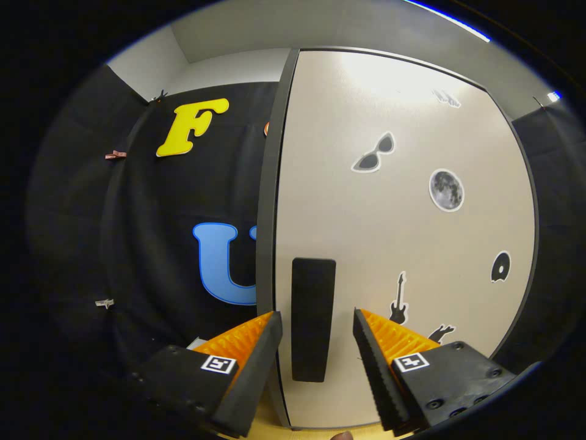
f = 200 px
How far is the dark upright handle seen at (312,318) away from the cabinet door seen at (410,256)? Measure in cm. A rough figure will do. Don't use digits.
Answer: ten centimetres
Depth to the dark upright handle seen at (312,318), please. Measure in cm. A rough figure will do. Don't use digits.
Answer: fifteen centimetres
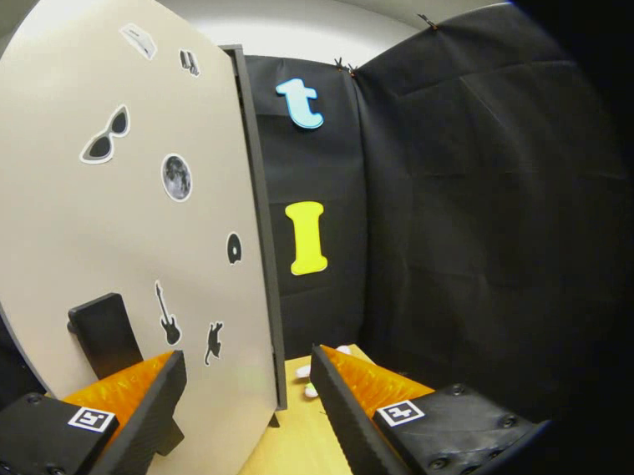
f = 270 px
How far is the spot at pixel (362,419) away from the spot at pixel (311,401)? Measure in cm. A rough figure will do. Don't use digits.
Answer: sixty-nine centimetres
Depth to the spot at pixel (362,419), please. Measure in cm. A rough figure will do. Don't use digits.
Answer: eight centimetres
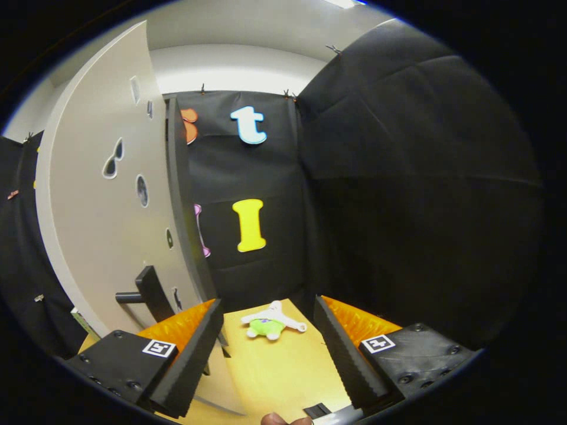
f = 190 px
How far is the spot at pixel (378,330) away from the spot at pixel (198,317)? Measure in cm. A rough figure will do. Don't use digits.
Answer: twelve centimetres
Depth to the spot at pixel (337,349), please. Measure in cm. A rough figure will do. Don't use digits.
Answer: eight centimetres
